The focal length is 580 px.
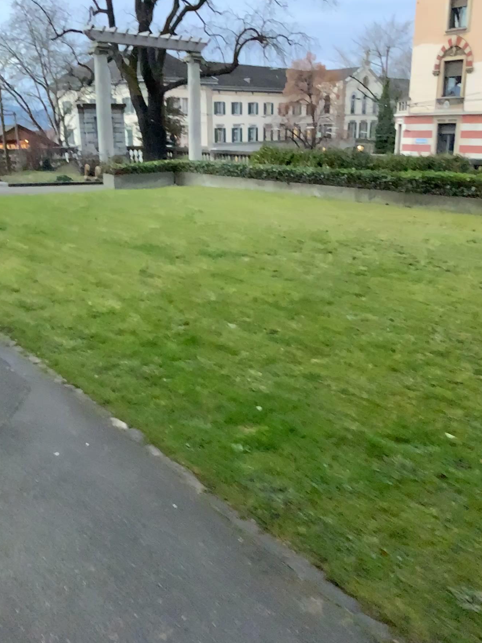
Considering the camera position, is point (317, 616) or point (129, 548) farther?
point (129, 548)

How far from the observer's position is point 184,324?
4.68 meters

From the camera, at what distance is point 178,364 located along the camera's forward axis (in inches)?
153

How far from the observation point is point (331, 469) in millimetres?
2700

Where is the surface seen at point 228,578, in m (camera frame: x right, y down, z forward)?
(-0.05, 0.91, 2.06)

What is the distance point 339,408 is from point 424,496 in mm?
842

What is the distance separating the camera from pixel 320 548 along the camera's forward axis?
86.7 inches

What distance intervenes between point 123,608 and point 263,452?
1108 mm

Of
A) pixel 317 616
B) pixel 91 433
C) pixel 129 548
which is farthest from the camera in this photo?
pixel 91 433

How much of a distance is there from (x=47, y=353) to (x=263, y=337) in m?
1.57

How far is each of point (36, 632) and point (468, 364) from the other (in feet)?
9.75

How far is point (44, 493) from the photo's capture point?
2.53 meters

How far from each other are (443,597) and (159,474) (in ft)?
4.30

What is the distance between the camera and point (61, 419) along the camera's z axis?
126 inches

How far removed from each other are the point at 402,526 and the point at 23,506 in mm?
1559

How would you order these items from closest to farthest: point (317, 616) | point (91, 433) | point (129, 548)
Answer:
point (317, 616)
point (129, 548)
point (91, 433)

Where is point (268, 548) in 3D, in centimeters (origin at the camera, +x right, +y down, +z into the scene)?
(11, 86, 222)

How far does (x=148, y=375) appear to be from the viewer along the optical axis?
3.74 metres

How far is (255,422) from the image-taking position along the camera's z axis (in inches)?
124

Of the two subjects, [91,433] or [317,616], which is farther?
[91,433]

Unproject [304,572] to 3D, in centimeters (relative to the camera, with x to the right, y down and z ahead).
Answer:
(23, 90, 209)

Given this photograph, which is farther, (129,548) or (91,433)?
(91,433)

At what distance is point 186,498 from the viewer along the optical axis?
8.29ft
